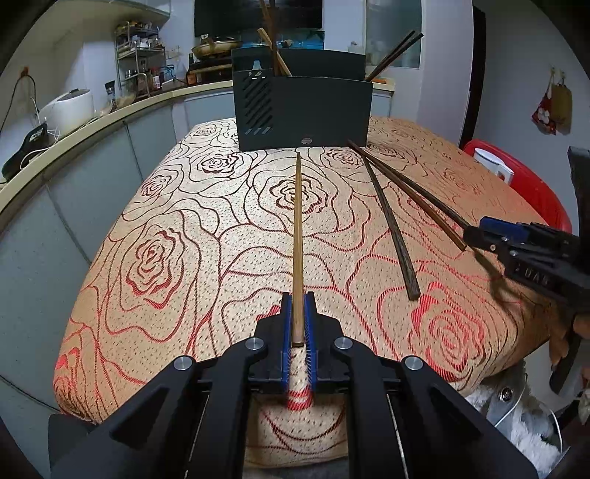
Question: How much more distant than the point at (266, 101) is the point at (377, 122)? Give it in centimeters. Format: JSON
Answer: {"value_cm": 24.5}

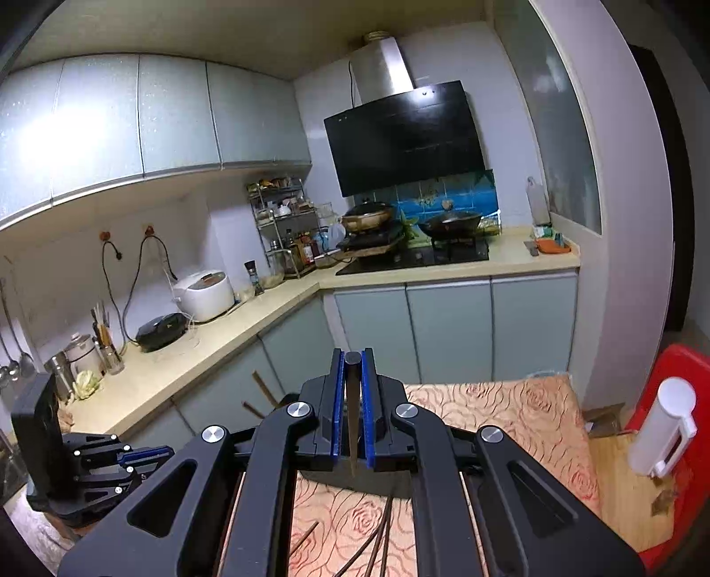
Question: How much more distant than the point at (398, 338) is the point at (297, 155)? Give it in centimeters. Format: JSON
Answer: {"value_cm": 29.5}

